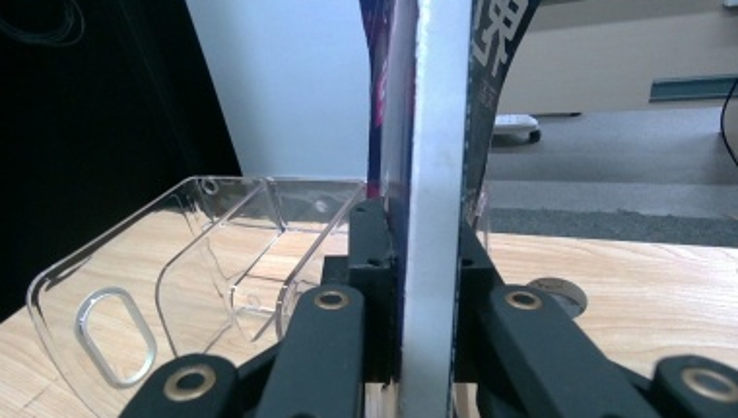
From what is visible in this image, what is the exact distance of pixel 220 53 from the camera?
62.42 inches

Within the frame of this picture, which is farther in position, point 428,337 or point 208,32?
point 208,32

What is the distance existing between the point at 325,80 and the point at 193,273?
53.67 inches

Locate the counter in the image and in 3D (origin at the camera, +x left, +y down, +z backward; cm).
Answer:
(634, 275), at (-21.9, 5.5, -34.9)

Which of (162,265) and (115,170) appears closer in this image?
(162,265)

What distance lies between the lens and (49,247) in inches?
49.44

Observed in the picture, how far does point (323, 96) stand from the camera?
1557mm

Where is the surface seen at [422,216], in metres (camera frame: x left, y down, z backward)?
(-0.008, 0.001, -0.062)

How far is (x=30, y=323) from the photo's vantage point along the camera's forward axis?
0.44 m

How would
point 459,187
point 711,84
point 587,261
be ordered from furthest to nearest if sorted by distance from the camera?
point 711,84, point 587,261, point 459,187

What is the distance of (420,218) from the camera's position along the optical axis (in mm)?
62

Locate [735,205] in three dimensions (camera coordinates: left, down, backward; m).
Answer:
(-1.089, -0.012, -1.259)

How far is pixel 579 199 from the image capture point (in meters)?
1.42

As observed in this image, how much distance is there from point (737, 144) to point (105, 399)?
70.05 inches

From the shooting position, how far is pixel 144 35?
4.599 ft

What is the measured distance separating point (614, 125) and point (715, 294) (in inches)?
67.37

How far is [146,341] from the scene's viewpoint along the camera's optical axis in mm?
310

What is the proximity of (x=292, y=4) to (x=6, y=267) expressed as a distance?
3.793 feet

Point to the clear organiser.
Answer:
(195,265)
